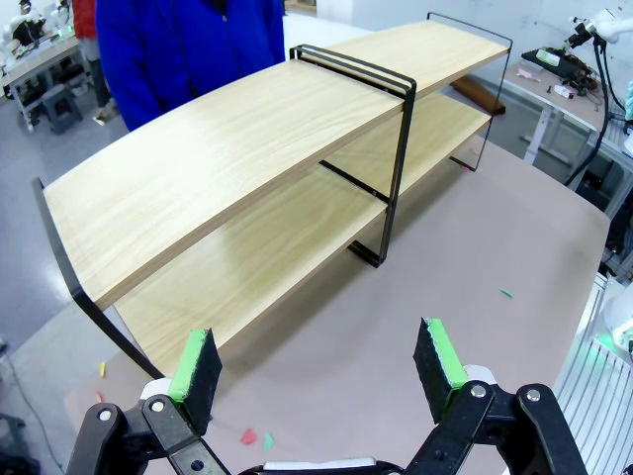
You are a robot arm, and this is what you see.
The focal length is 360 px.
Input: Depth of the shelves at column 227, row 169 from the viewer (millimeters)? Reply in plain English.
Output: The camera is 320 millimetres from the shelves at column 227, row 169.
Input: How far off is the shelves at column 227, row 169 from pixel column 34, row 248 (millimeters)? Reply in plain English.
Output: Roughly 2344 millimetres in a straight line.
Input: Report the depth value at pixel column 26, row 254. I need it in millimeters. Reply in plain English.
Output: Roughly 1814 millimetres.
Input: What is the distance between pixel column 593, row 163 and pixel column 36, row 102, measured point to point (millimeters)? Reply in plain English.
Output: About 5032 millimetres.
